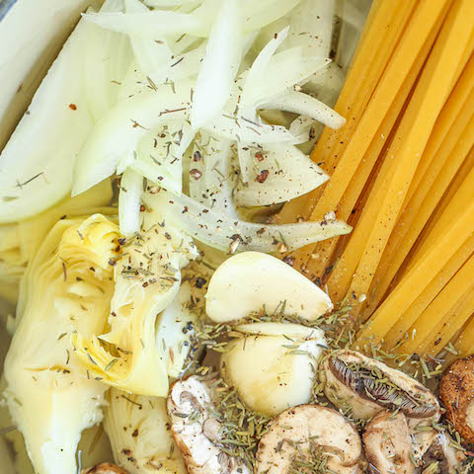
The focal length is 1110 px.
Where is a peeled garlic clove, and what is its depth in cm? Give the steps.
Location: (262, 290)
Endpoints: (208, 285), (328, 297)
Size in the image = sqrt((328 - 208)**2 + (297 - 285)**2) = 121 px
True size ~ 3.3 cm
Distance from the camera = focal length * true size / size in the image = 1110 * 3.3 / 121 = 30.3 cm
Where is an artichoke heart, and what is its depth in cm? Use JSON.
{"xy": [47, 349], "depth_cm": 31.3}
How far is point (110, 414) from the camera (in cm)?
32.2
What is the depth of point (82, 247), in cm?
30.4
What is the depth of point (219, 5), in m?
0.311
